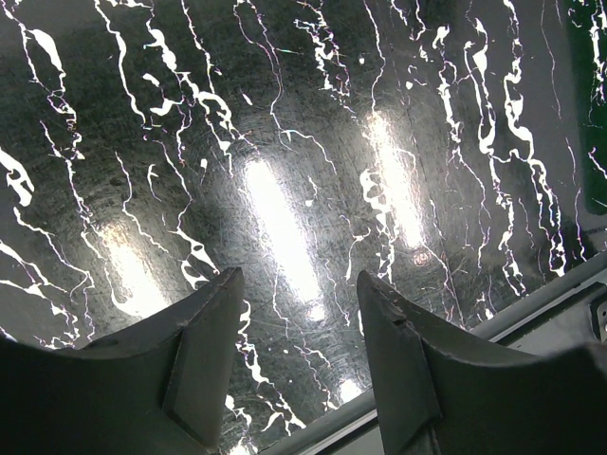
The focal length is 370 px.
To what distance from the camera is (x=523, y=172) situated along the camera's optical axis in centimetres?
37.6

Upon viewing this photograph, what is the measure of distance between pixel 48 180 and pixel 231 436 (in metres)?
0.26

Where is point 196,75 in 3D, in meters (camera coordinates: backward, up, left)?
(-0.270, 0.114, 0.079)

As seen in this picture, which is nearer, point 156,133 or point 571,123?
point 156,133

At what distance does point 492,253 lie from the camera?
38.1 centimetres

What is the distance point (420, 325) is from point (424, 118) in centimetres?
28.5

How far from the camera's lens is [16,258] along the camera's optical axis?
0.832 ft

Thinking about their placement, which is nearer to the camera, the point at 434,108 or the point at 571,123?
the point at 434,108

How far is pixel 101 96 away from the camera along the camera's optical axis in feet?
0.83

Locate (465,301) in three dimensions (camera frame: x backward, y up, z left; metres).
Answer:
(-0.381, -0.073, -0.166)

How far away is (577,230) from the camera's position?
41.3 cm

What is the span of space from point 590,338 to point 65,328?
1.830 feet

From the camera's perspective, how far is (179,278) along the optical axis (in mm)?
289

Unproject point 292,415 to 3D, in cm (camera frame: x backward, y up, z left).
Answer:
(-34.0, -17.1, 1.1)

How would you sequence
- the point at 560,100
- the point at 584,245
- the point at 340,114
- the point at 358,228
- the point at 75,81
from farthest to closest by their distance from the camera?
the point at 584,245 → the point at 560,100 → the point at 358,228 → the point at 340,114 → the point at 75,81

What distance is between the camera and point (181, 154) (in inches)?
10.84

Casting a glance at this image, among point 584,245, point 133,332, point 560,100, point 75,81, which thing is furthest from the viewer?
point 584,245

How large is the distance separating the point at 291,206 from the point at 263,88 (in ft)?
0.31

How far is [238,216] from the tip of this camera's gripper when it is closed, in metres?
0.16

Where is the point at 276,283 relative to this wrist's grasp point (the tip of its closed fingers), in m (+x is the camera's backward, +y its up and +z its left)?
(-0.166, -0.026, 0.022)

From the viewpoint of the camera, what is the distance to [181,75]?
26.7cm

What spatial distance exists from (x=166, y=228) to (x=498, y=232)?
1.051 ft

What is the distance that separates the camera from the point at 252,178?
0.29m

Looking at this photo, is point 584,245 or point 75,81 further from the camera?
point 584,245

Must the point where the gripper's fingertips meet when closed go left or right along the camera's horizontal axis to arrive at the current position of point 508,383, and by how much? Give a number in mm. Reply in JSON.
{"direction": "right", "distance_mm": 28}

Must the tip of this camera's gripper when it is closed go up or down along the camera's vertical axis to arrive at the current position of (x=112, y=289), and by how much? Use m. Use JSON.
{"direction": "down", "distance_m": 0.025}

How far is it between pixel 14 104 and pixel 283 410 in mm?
316
